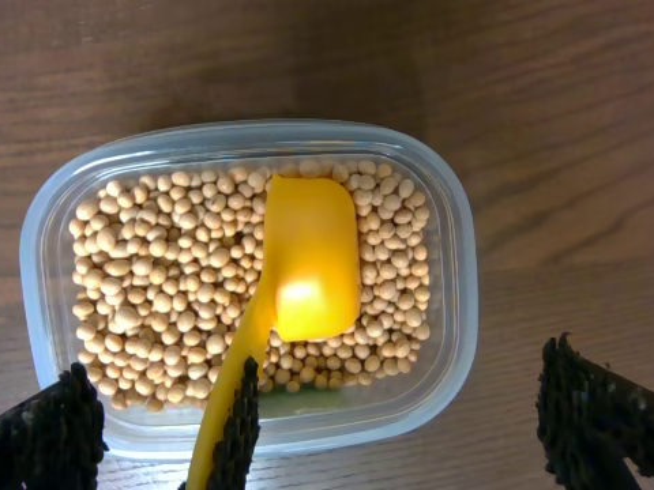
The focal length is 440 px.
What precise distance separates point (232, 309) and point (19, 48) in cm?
16.4

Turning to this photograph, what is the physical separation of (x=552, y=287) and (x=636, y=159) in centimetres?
7.9

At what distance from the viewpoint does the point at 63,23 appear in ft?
0.661

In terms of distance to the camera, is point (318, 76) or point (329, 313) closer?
point (329, 313)

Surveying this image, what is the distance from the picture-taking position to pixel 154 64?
0.208 m

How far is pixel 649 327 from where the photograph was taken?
0.248 metres

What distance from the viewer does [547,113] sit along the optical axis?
0.229 meters

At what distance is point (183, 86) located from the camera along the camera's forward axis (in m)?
0.210

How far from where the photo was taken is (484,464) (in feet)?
0.814

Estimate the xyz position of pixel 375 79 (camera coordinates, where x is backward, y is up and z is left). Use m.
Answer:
(-0.219, 0.082, -0.024)

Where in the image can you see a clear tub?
(454, 232)

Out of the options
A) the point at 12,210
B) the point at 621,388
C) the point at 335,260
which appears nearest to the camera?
the point at 621,388

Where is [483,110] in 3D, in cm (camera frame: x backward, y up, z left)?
(-22.6, 6.8, -7.8)

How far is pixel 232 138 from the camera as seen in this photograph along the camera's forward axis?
150mm

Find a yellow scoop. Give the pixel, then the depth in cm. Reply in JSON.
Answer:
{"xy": [311, 259], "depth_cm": 15.0}

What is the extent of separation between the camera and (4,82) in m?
0.201

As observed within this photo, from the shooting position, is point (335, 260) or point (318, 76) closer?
point (335, 260)

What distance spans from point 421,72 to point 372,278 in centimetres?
11.3

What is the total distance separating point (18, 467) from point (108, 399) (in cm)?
9.7
